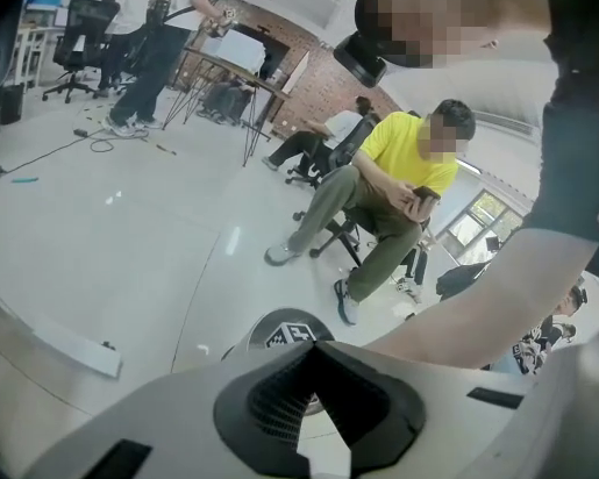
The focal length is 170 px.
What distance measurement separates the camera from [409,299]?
160.9cm

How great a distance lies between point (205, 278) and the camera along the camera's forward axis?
2.140ft

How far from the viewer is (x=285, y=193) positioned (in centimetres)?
169.4

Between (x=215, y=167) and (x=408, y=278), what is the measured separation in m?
2.167

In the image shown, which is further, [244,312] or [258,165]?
[258,165]

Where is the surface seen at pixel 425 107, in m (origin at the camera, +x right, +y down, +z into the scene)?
(2.982, -3.335, 3.194)

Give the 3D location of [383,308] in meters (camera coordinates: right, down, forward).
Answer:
(0.633, 0.526, 1.194)

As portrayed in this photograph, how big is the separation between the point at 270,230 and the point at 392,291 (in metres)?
1.256

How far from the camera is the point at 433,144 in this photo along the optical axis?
22.69 inches

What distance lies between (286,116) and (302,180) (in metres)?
2.676

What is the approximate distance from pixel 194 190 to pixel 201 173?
23.9cm

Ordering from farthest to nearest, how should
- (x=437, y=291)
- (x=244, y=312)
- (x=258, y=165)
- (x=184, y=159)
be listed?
(x=258, y=165)
(x=184, y=159)
(x=437, y=291)
(x=244, y=312)

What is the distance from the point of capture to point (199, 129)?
176.6cm

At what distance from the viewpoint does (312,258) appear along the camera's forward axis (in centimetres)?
114.6

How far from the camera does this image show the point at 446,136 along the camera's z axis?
0.509 metres

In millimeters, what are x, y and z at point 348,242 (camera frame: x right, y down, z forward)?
(376, 20, 1328)

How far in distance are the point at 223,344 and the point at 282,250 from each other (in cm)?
53.8

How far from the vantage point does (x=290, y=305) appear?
0.783 metres

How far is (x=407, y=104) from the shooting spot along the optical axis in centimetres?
351.1

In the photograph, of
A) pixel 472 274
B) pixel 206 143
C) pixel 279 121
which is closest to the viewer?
pixel 472 274

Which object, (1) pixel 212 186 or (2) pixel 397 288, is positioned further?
(2) pixel 397 288

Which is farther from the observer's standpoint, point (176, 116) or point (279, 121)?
point (279, 121)

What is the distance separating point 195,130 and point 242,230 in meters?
1.600
